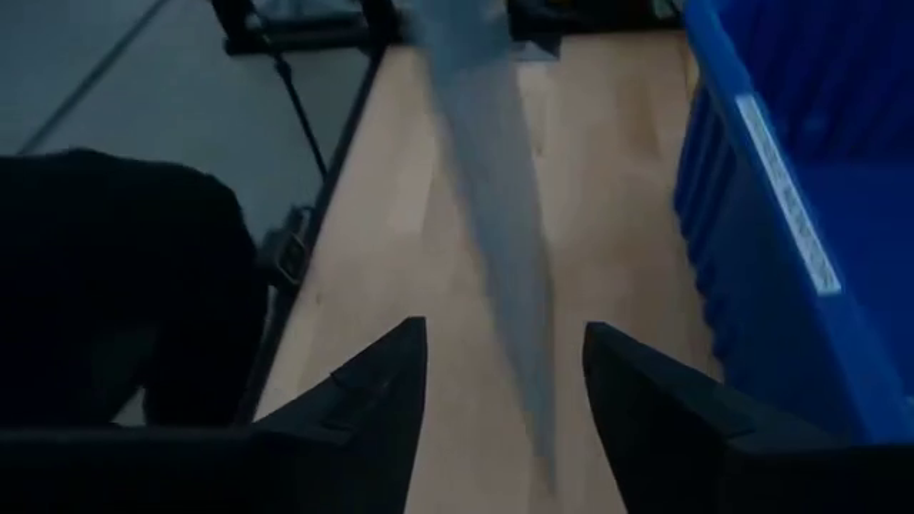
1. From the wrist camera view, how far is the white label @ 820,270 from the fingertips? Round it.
around 18 centimeters
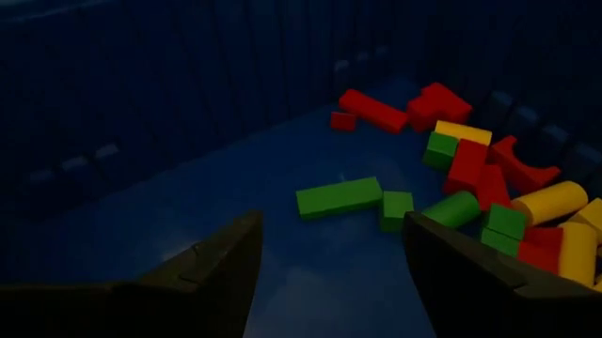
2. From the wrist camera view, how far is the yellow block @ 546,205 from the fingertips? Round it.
around 28 centimeters
